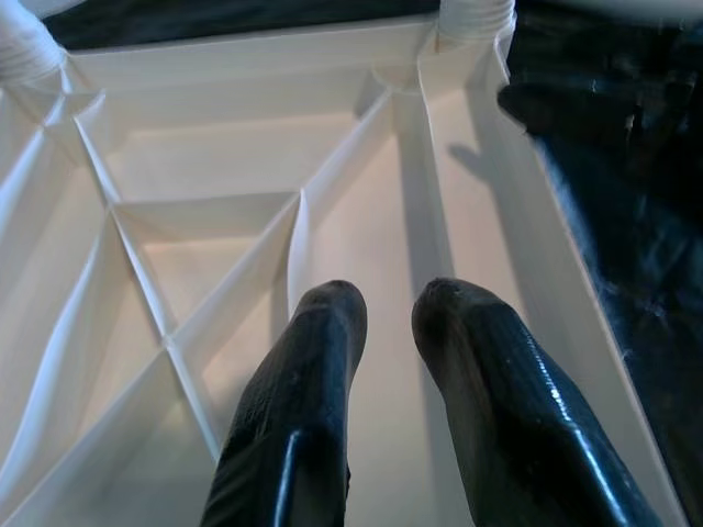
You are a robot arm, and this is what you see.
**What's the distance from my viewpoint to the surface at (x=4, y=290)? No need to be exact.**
19 cm

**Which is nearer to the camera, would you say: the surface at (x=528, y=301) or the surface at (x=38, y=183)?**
the surface at (x=528, y=301)

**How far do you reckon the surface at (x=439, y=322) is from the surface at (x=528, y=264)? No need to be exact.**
10 cm

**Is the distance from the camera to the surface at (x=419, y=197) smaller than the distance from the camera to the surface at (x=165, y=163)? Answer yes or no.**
yes

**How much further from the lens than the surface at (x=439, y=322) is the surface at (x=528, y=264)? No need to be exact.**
9 cm

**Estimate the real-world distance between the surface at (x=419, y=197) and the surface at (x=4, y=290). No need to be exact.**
18 cm

